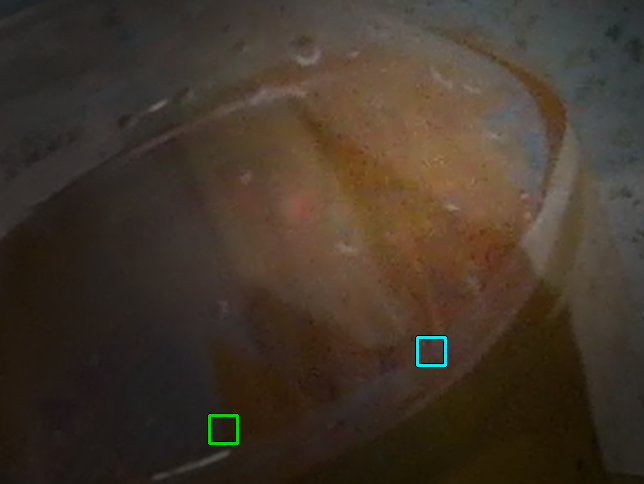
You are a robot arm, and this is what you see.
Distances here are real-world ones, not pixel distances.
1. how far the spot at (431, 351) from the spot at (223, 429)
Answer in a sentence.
The spot at (431, 351) and the spot at (223, 429) sit about 1.6 centimetres from each other.
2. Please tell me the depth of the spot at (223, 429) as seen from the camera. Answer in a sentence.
The distance from the camera to the spot at (223, 429) is 6.2 centimetres.
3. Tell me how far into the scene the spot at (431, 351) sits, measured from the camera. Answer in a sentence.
From the lens, the spot at (431, 351) is about 6.3 centimetres away.
